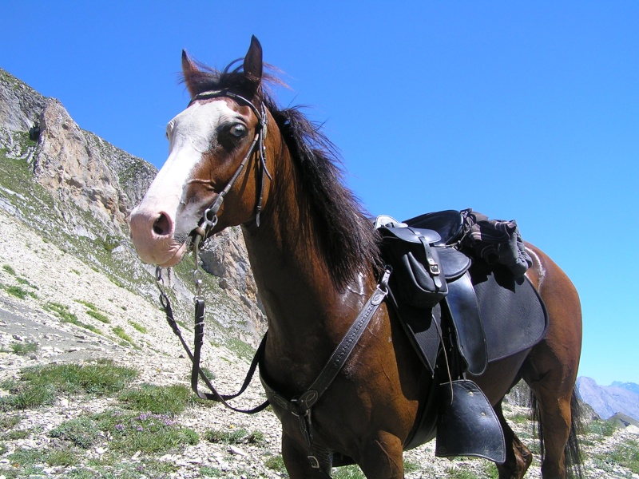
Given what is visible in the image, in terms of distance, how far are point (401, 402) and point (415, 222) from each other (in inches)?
77.0

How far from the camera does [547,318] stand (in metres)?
3.65

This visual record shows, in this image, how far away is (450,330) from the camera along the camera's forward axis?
9.87 ft

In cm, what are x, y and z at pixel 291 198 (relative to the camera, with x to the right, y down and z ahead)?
(-16, -23, 269)

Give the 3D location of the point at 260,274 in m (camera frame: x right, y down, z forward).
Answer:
(-0.32, 0.19, 2.66)

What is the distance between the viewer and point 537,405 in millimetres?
4570

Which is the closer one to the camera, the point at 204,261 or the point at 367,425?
the point at 367,425

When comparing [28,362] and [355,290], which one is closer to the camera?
[355,290]

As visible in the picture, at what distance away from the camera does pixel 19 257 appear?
22734 mm

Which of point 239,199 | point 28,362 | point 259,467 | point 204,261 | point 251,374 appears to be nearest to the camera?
point 239,199

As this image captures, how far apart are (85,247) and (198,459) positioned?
35850 millimetres

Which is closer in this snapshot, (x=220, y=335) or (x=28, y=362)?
(x=28, y=362)

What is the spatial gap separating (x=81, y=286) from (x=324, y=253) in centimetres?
2435

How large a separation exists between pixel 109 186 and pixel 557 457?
162 feet

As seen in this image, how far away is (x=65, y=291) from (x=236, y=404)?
16.2 meters

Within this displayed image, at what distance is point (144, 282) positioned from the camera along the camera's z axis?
125ft

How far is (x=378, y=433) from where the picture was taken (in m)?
2.55

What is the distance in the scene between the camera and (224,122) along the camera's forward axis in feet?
7.61

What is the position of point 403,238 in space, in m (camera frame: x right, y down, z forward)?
(0.54, -0.01, 3.06)

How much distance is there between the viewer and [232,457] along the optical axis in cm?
563

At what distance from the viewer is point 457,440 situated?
2834mm

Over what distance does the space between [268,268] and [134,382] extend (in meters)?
6.28

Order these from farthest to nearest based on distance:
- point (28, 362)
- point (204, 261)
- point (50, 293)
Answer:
1. point (204, 261)
2. point (50, 293)
3. point (28, 362)
